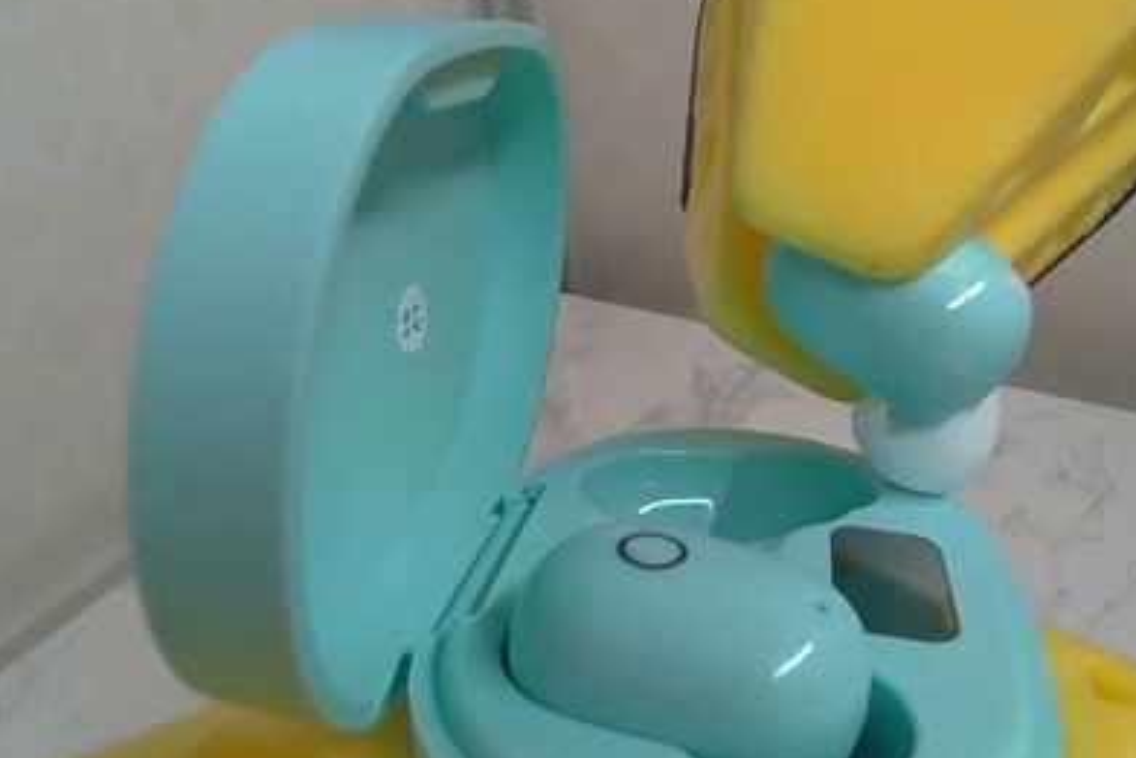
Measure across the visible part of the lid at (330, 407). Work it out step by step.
Real span ≈ 4.2 cm
Opposite edges: (271, 707), (408, 20)
Apparent span = √((408 − 271)² + (707 − 20)²) = 701 px
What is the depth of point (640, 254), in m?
0.91
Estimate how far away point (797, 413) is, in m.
0.71
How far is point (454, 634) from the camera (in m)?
0.07
